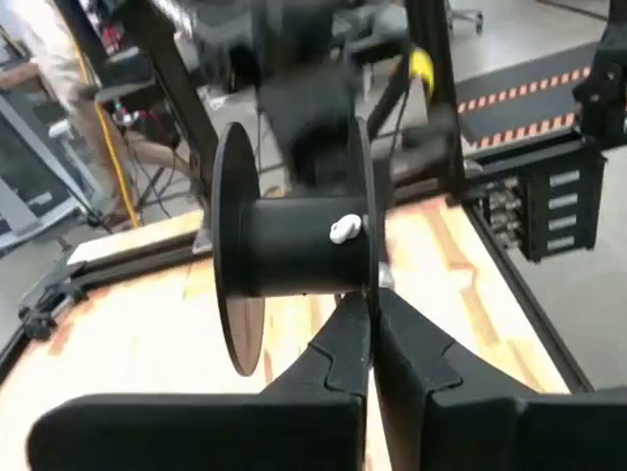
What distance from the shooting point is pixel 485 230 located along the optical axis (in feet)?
1.902

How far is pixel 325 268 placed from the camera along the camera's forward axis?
0.122 metres

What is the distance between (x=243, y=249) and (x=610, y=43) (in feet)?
2.193

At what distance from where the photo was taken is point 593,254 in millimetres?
1393

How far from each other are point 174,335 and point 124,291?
186 mm

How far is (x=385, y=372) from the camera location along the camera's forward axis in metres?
0.080

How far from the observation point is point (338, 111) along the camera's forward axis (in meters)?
0.259

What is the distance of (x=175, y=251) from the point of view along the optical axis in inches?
29.84

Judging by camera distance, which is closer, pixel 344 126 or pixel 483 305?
pixel 344 126

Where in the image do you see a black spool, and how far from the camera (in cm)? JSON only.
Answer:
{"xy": [293, 249], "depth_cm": 12.2}

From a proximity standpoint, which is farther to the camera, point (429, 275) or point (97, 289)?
point (97, 289)

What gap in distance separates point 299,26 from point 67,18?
2.920ft

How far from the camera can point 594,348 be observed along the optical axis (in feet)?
3.713

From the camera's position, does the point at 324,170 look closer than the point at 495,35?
Yes

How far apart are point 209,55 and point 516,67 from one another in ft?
9.395

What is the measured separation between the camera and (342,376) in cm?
6.2

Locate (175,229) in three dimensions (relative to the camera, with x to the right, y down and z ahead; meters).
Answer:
(-0.270, -0.011, 0.841)

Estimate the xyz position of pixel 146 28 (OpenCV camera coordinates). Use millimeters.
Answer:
(-200, -250, 516)
